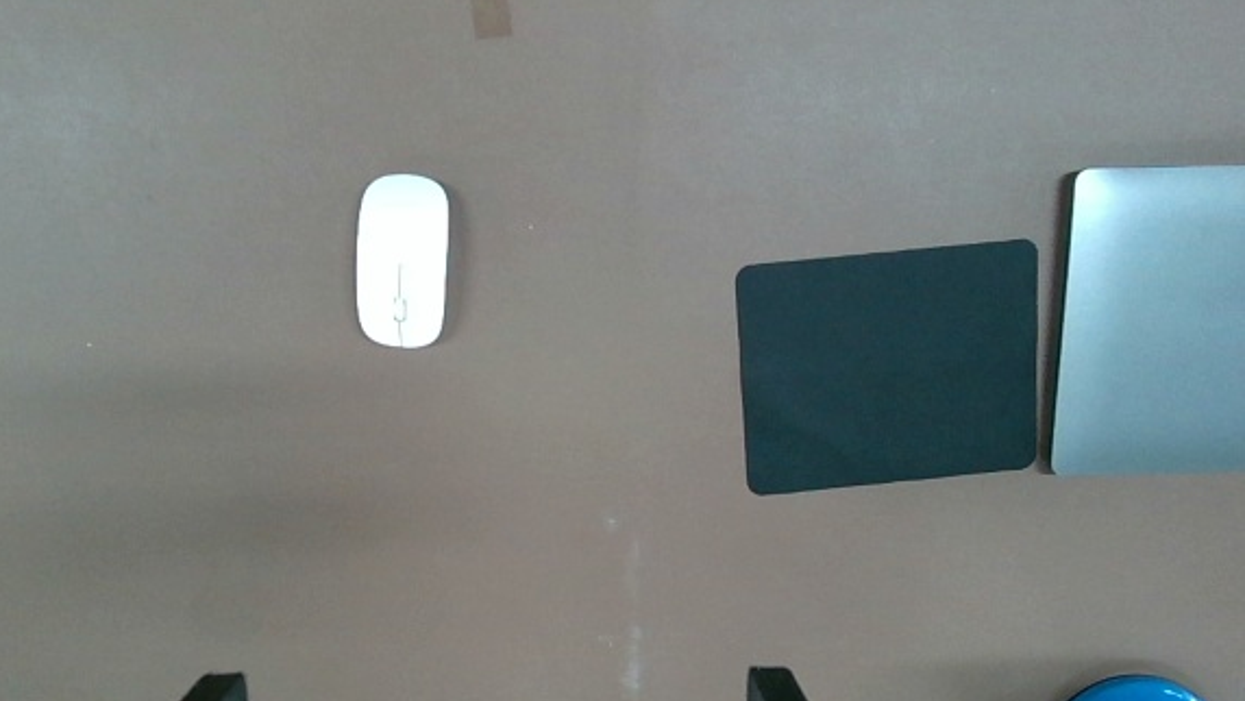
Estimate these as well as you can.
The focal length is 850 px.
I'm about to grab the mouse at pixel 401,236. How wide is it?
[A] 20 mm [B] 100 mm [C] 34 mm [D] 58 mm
D

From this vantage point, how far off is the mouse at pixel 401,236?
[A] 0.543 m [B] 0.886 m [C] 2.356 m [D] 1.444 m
A

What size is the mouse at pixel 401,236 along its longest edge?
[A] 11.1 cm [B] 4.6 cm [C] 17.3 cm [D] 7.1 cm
A

